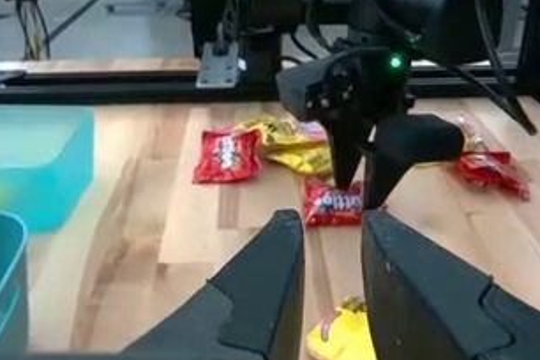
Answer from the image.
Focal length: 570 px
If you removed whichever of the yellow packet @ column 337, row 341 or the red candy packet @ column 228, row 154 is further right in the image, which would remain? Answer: the red candy packet
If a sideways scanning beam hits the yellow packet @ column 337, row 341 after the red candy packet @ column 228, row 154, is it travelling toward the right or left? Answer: right
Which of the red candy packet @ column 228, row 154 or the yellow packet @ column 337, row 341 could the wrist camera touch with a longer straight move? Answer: the red candy packet
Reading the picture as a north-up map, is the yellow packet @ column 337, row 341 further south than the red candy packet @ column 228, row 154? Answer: yes
